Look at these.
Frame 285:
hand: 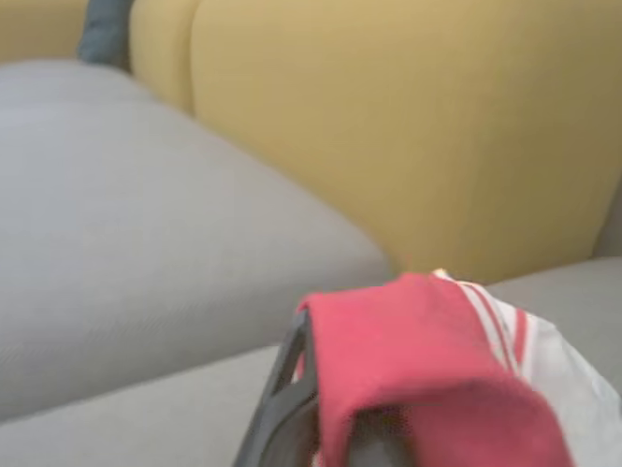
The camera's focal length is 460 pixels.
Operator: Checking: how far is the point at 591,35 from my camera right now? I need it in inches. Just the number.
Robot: 19.7
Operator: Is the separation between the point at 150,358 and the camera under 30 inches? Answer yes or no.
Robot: yes
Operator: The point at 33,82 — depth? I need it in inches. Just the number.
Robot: 60.8
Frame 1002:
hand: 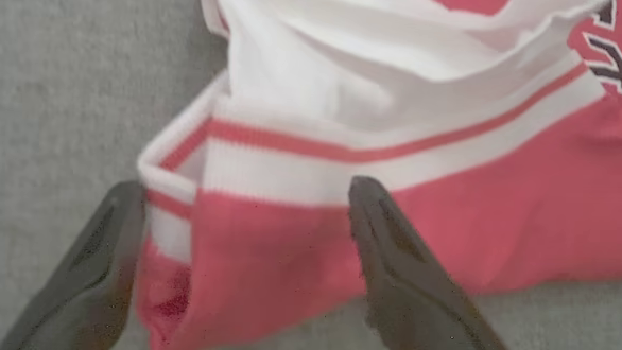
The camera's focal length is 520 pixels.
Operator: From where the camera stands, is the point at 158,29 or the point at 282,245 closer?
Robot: point at 282,245
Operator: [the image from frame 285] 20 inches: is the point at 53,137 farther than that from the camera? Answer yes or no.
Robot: yes
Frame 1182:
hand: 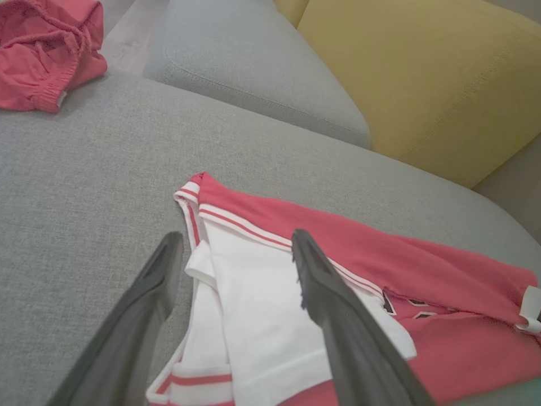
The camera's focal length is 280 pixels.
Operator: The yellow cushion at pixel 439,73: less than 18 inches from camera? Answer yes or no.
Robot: no
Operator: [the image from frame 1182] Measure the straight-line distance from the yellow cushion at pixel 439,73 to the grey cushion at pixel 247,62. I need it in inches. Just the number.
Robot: 17.1
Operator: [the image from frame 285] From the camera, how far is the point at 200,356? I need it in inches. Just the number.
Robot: 17.4
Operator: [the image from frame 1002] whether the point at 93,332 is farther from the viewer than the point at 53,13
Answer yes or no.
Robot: no
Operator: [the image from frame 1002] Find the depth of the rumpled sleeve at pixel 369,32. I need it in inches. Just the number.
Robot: 5.6
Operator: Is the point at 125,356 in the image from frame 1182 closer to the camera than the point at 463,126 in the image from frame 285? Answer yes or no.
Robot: yes
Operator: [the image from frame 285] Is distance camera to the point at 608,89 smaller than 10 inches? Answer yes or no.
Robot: no
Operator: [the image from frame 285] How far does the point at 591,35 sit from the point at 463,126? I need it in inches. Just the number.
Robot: 6.4
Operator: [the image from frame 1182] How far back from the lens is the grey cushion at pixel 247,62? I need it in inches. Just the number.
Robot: 24.4
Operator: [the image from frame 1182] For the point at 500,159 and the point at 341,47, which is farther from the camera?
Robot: point at 341,47
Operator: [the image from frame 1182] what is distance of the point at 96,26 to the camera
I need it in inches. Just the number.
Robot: 12.0
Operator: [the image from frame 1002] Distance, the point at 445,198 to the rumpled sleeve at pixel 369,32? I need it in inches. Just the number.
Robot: 2.0
